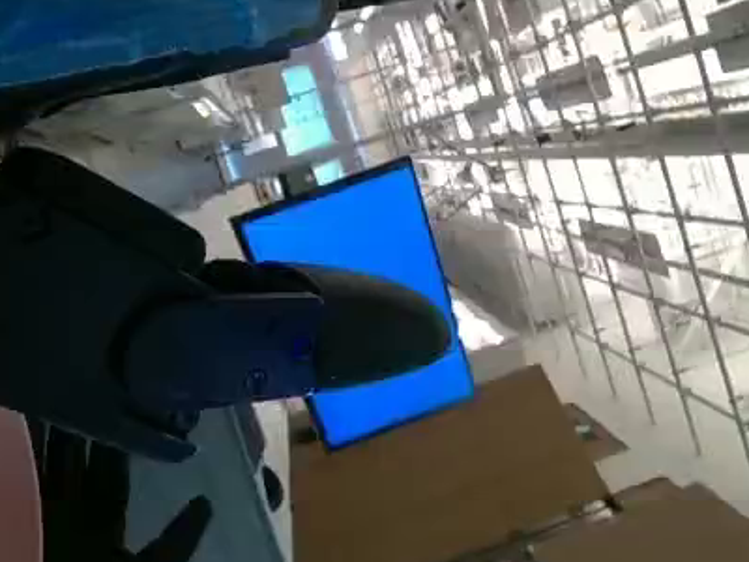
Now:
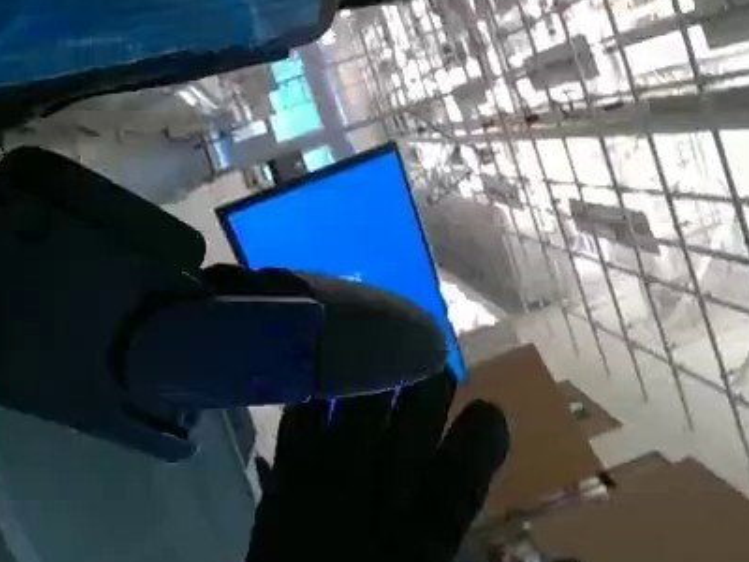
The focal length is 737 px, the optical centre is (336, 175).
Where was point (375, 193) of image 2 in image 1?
[387, 207]
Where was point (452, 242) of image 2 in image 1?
[461, 260]
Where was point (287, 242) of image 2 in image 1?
[300, 253]
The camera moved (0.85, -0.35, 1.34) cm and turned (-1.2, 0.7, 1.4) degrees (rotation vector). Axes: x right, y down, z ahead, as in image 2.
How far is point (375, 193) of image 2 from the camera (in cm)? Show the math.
In image 1: (387, 207)
Lens distortion: small
Corrected for the turn = (387, 207) rotated by (1.2, -0.7, -1.4) degrees = (379, 190)
Parallax in x = 379 - 375 = 4 px, too small to triangulate
Depth by eye ≈ 120.8 cm
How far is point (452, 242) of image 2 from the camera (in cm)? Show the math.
In image 1: (461, 260)
Lens distortion: small
Corrected for the turn = (461, 260) rotated by (1.2, -0.7, -1.4) degrees = (453, 241)
Parallax in x = 453 - 452 = 1 px, too small to triangulate
Depth by eye ≈ 603.6 cm
